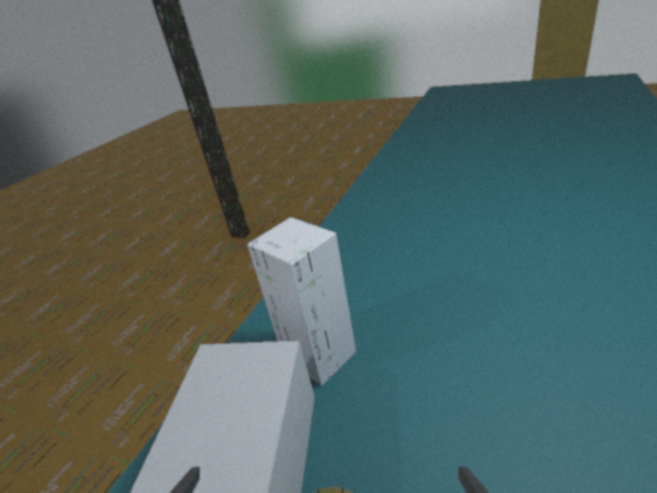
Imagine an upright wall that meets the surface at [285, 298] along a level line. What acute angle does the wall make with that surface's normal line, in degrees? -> 90
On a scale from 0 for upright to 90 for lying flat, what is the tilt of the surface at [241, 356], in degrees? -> 90
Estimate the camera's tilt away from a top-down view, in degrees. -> 58
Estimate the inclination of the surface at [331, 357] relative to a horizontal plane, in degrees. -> 90
